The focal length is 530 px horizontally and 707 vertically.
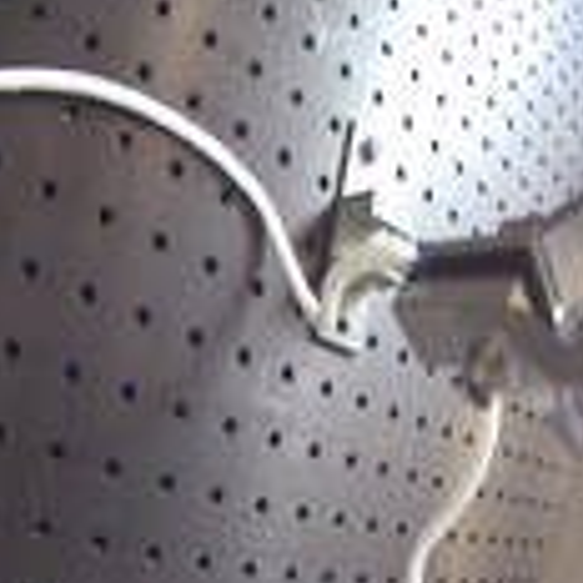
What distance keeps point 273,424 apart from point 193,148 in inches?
4.10

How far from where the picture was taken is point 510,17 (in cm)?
36.7

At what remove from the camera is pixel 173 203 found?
0.731 feet

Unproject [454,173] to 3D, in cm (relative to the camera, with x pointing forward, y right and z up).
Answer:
(32.5, 10.4, 5.7)

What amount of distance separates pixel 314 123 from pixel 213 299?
86 mm

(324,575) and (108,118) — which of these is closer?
(108,118)

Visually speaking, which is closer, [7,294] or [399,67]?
[7,294]

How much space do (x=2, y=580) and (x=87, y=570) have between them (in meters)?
0.037

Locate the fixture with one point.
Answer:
(354, 248)

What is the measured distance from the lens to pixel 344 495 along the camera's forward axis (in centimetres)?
27.5

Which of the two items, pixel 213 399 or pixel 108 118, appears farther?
pixel 213 399

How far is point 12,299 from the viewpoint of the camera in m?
0.185

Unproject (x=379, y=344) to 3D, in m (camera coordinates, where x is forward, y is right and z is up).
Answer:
(0.288, 0.048, -0.022)

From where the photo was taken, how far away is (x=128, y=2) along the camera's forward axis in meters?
0.209

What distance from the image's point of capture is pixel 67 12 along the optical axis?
195 mm

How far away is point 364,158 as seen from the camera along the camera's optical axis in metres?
0.278

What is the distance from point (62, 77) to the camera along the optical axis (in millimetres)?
188

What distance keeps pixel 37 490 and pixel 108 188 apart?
0.096 metres
